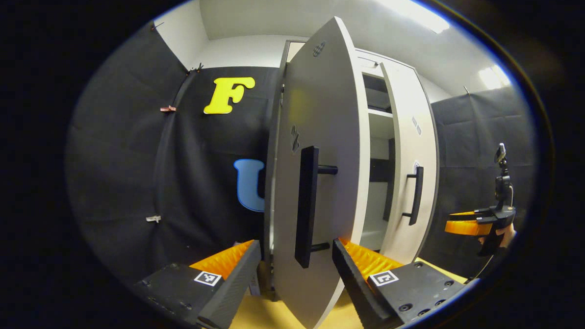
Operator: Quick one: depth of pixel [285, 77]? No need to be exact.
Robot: I'd estimate 41 cm.
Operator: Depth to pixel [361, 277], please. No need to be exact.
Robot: The depth is 7 cm.
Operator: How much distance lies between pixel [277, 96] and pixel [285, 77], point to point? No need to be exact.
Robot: Roughly 9 cm in a straight line.
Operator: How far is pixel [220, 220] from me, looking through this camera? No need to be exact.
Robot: Roughly 77 cm.
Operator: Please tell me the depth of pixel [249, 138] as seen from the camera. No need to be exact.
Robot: 83 cm or so.
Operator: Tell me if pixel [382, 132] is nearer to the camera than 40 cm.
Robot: No
